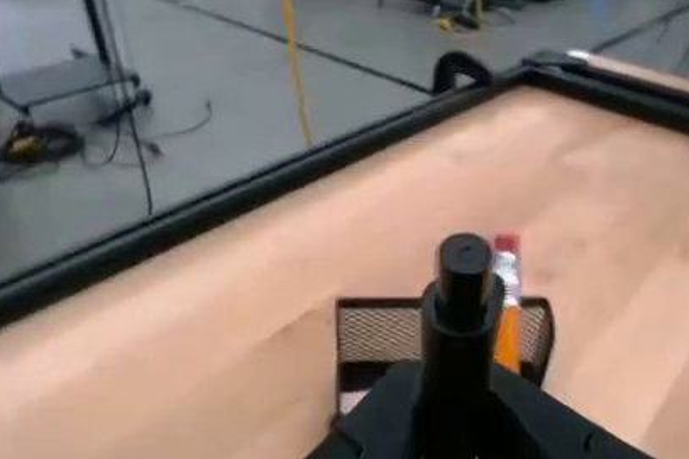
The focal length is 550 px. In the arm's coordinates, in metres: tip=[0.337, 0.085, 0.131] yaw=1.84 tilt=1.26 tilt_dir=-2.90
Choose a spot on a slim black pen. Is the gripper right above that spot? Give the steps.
Slim black pen: at (461, 310)
Where the gripper would land: below the picture
Gap right in the picture ≈ -0.003 m
Gap up in the picture ≈ -0.018 m, after correcting for the viewing angle (in raw pixels, the point is above the landing spot)
Picture right, in the arm's axes = (cos(yaw), sin(yaw)) = (cos(1.84), sin(1.84)) = (-0.266, 0.964)
Picture up, in the arm's axes = (-sin(yaw), cos(yaw)) = (-0.964, -0.266)
Move = gap right × picture right + gap up × picture up = -0.003 × (-0.266, 0.964) + (-0.018) × (-0.964, -0.266) = (0.018, 0.002) m
New position = tip + move = (0.337, 0.085) + (0.018, 0.002) = (0.355, 0.087) m
Length of the move = √(0.018² + 0.002²) = 0.018 m
Lined up (within 0.02 m)? 0.018 < 0.02, so yes
